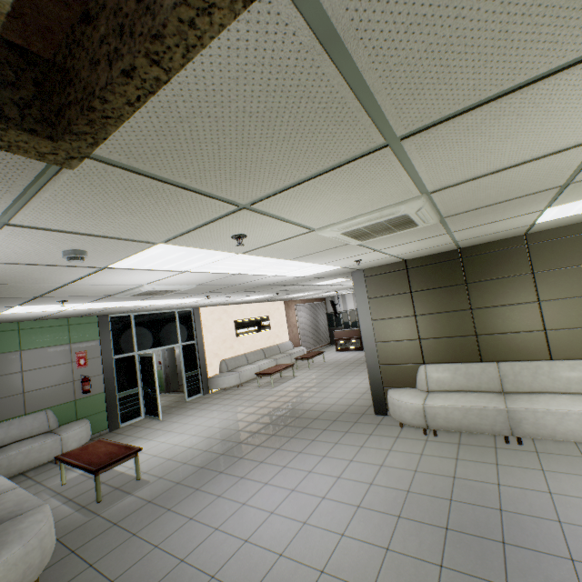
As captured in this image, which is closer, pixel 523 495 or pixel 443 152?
pixel 443 152

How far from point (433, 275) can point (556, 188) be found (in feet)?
10.9

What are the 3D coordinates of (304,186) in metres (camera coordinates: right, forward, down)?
(0.08, 1.81, -0.65)

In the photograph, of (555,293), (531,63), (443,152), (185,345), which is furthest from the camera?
(185,345)

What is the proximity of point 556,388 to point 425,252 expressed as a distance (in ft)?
9.82

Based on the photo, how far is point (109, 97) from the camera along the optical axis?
2.71 ft

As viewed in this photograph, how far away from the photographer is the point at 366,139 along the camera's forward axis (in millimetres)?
1388

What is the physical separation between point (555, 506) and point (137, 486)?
19.2ft

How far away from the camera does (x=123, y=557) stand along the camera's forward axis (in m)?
3.40

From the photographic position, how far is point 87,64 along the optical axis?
0.85 metres

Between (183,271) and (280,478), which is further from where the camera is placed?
(280,478)

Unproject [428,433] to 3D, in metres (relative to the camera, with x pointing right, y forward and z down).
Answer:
(2.52, 5.32, 2.60)

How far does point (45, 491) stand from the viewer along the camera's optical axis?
5273mm

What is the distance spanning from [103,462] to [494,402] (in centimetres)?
656

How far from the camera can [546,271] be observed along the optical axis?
4930 millimetres

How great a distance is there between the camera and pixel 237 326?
12.9m

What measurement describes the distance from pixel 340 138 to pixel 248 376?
11.3 meters

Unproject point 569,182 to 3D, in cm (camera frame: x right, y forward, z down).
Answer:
(245, 256, -96)

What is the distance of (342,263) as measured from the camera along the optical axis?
5.28 m

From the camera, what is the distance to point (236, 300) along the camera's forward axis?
34.9 ft

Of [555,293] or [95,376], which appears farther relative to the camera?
[95,376]

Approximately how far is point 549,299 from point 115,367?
1046cm

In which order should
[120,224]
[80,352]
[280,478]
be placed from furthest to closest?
[80,352] > [280,478] > [120,224]
